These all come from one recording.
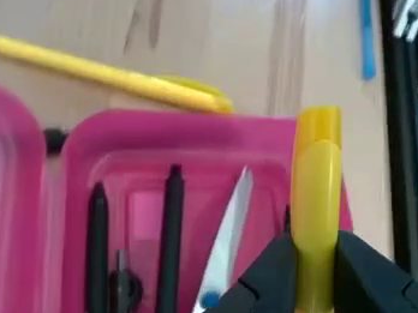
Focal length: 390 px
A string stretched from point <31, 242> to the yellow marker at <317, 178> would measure 0.135 meters.
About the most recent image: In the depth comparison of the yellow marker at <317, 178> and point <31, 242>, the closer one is the yellow marker at <317, 178>.
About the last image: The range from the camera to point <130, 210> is 0.214 meters.
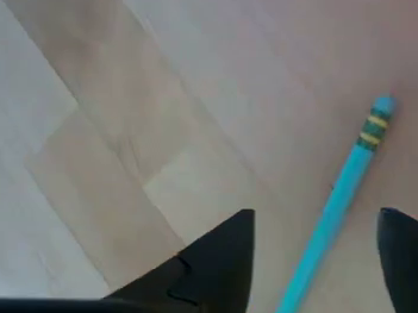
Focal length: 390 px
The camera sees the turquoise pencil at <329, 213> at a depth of 0.144 meters.
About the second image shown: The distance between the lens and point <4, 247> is 0.224 meters.
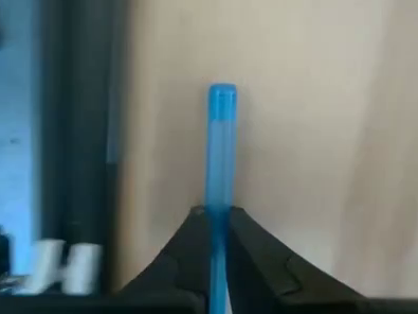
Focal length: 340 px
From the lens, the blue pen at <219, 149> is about 0.096 meters away.
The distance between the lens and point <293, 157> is 0.102 meters.
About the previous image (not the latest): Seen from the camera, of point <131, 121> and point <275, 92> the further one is point <131, 121>.
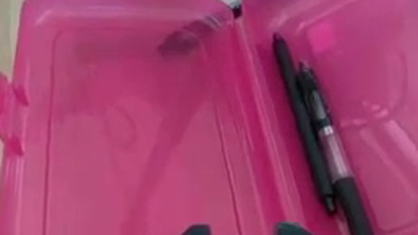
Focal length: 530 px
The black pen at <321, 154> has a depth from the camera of 0.301 meters.
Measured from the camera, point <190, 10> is 0.381 meters away.
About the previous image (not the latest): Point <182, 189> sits 0.100 meters from the camera.
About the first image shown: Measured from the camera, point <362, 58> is 0.300 meters away.
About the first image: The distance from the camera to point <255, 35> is 0.287 meters.
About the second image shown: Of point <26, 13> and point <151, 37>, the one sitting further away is point <26, 13>.
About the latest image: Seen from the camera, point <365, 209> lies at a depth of 0.275 meters.
